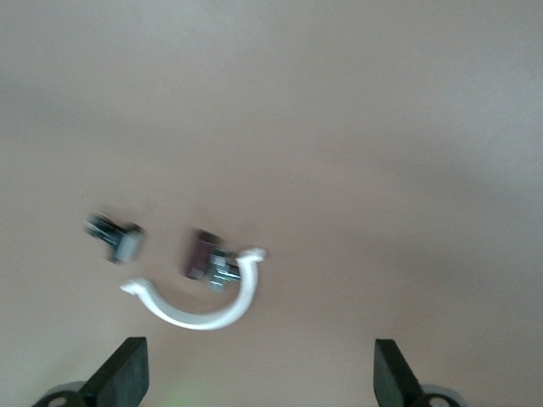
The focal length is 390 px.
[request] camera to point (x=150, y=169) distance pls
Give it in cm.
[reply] 50 cm
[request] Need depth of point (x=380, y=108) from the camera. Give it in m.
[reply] 0.44 m
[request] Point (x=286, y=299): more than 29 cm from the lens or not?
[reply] Yes
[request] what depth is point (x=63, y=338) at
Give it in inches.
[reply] 23 in
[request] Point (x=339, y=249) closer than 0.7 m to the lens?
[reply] Yes
